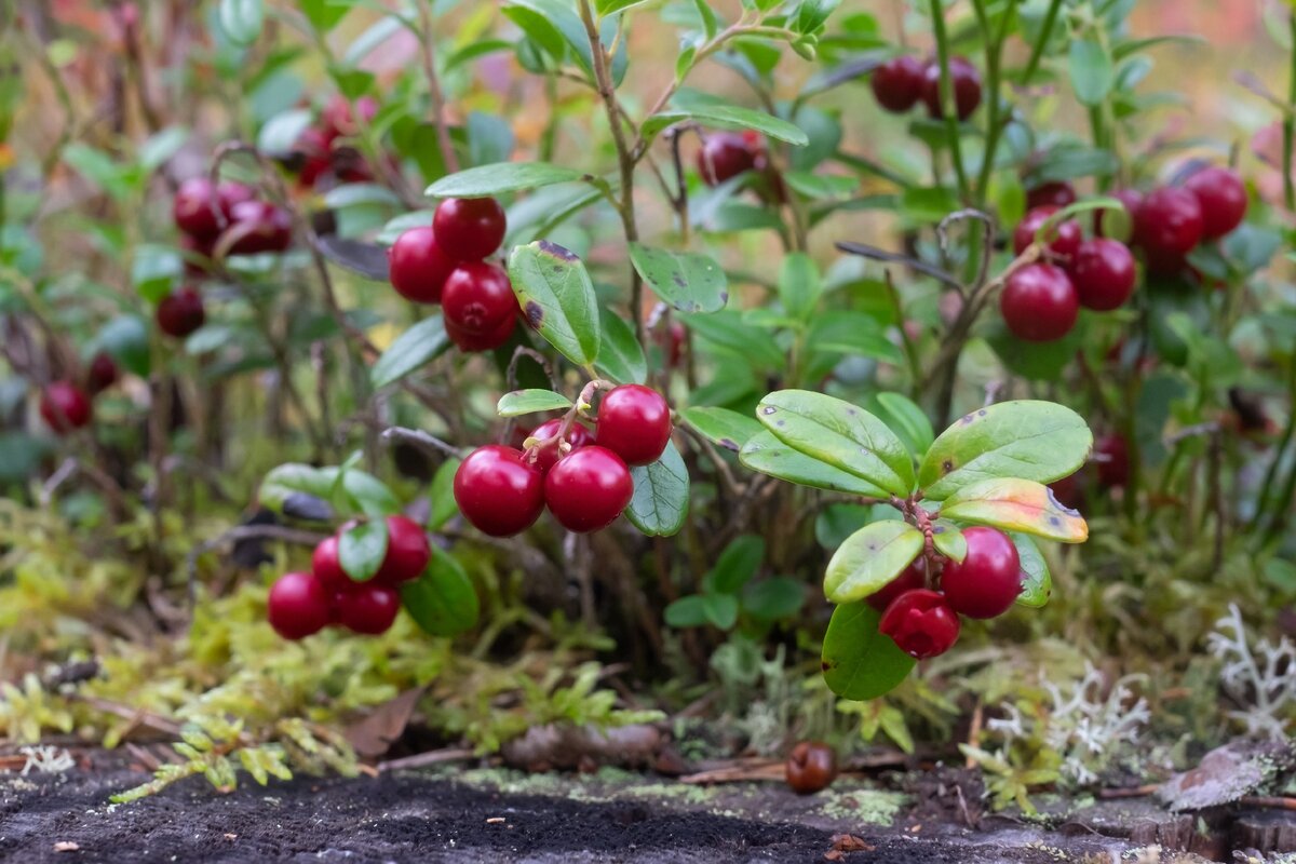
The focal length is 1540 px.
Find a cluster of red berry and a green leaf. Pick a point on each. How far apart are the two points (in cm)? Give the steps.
Cluster of red berry: at (566, 467), depth ≈ 14.2 cm
Green leaf: at (1006, 447), depth ≈ 14.9 cm
Gap in the image plane ≈ 4.2 cm
Depth gap = 14.9 - 14.2 = 0.7 cm
Straight-line distance = sqrt(gap in the image plane^2 + depth gap^2) = sqrt(4.2^2 + 0.7^2) = 4.3 cm
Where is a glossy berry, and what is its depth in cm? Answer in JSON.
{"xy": [984, 576], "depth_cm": 13.9}
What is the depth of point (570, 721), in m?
0.196
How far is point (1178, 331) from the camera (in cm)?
20.8
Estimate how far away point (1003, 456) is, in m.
0.149
